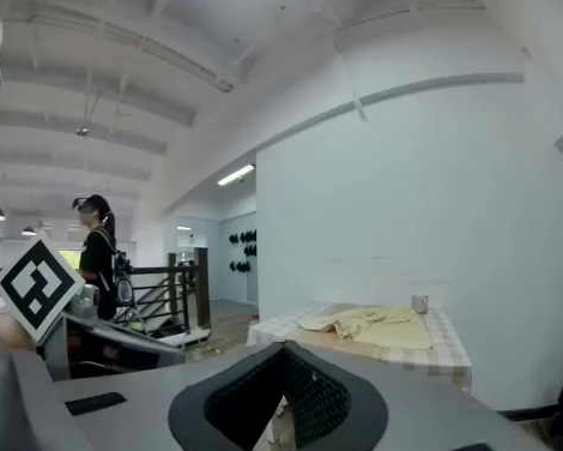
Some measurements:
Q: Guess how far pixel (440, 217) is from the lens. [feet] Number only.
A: 2.6
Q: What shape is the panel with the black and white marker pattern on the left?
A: The marker panel is square, tilted so that it looks like a diamond.
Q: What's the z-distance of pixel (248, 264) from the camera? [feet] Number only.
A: 14.2
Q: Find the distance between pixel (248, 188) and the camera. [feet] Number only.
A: 14.4
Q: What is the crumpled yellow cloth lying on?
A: The crumpled yellow cloth is lying on a table with a checkered tablecloth.
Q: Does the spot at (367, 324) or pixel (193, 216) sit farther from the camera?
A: pixel (193, 216)
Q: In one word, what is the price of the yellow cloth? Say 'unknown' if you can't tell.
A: Unknown
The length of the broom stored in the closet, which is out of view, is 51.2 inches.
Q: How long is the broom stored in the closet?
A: The broom in the closet is 51.2 inches long.
